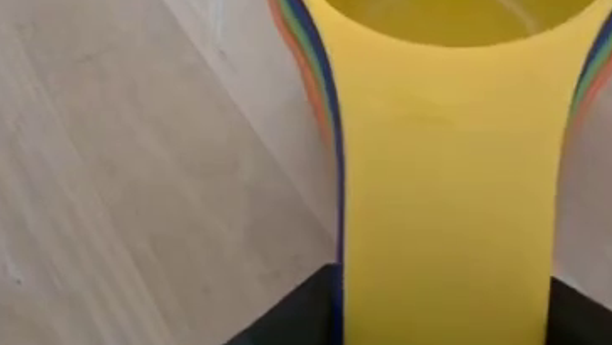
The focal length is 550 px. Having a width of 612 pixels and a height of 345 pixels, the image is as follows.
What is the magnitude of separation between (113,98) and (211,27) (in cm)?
3.8

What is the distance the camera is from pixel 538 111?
0.076 metres

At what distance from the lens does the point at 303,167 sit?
0.507 feet

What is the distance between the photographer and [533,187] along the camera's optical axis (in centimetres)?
7.5

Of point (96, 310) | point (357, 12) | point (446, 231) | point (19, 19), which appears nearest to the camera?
point (446, 231)

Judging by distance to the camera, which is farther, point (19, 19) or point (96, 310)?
point (19, 19)

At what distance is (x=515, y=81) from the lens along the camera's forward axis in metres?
0.078

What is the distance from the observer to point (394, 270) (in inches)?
3.01

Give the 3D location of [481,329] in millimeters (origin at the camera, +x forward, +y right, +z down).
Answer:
(74, 25, 22)

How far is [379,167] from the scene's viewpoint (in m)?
0.079

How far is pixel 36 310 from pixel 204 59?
3.39 inches

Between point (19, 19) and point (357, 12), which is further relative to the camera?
point (19, 19)

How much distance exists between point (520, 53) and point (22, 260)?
0.133 meters

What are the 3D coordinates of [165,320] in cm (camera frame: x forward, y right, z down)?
(13.7, -3.4, 3.7)

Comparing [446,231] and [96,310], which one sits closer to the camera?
[446,231]

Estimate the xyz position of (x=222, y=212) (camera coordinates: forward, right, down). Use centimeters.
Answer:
(15.0, -2.2, 1.1)

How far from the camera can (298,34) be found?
93 millimetres

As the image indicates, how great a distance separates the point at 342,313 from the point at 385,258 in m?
0.011

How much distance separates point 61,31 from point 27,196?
0.198 ft

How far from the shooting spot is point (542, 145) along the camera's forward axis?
0.075m

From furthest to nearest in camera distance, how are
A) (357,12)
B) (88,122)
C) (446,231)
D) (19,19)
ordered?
(19,19) → (88,122) → (357,12) → (446,231)

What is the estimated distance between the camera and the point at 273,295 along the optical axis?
0.138 meters
